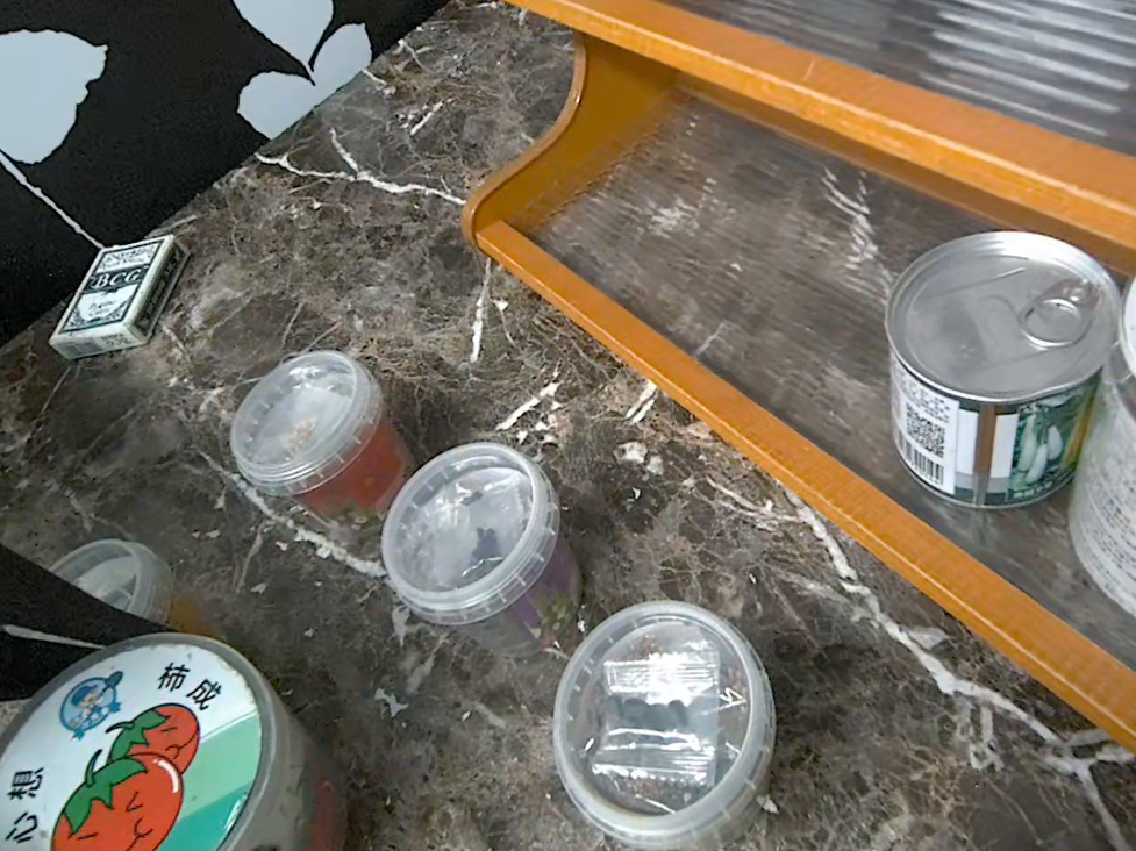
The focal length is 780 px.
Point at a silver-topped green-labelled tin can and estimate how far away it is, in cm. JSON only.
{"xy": [1007, 306], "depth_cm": 27.2}
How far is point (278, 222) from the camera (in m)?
0.59
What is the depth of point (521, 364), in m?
0.44
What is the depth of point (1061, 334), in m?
0.26
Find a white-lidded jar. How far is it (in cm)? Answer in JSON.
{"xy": [666, 731], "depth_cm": 24.2}
